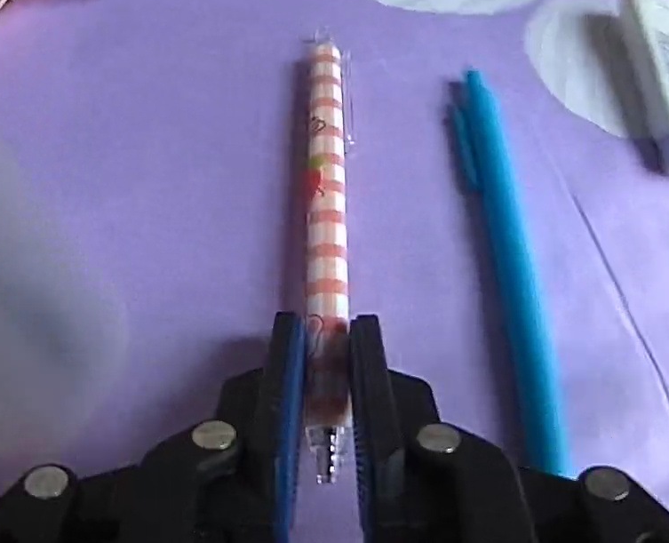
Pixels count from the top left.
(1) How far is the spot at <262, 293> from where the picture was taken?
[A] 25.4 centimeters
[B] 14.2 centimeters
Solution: B
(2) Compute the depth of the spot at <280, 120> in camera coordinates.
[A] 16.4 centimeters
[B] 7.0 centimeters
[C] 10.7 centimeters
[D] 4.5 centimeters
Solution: A
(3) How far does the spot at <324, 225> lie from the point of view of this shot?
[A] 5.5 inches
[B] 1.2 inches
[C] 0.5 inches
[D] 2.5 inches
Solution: A
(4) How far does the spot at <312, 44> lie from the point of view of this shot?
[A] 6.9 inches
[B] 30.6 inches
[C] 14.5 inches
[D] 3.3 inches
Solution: A
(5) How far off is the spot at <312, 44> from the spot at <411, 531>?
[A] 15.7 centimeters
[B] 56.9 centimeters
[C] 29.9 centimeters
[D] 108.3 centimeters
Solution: A
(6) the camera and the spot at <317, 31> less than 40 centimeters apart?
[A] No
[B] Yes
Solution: B
